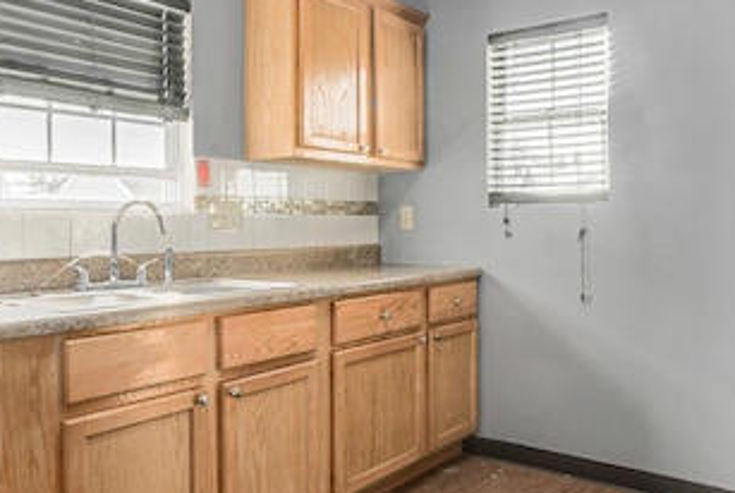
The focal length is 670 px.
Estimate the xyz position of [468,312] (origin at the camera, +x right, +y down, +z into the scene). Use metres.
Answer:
(0.51, 0.32, 3.30)

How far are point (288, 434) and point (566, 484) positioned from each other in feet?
4.57

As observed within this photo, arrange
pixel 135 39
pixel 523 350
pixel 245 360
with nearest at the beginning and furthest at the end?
pixel 245 360
pixel 135 39
pixel 523 350

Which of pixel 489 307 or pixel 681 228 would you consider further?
pixel 489 307

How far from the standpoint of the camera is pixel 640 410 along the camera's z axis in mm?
2894

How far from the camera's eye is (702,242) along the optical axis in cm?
270

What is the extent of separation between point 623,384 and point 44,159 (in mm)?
2511

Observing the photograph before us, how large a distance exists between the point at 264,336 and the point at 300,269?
1.03 m

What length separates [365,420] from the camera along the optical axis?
8.89 feet

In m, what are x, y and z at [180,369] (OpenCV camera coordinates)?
(-0.54, 0.36, 2.02)

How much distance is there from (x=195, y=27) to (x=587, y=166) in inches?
71.7

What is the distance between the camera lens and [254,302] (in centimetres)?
223

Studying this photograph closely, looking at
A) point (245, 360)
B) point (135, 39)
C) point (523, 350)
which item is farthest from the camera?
point (523, 350)

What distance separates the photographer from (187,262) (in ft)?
9.18

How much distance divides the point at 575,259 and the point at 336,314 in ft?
3.95

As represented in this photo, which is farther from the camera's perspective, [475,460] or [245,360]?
[475,460]

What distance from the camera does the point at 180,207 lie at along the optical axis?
9.30 feet

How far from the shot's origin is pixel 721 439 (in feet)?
8.79

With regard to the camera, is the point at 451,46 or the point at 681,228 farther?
the point at 451,46

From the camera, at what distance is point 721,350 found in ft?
8.76

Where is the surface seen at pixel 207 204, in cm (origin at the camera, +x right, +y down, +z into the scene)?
(-67, -18, 291)

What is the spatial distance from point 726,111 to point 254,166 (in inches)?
80.3

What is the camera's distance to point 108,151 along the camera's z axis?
2686mm
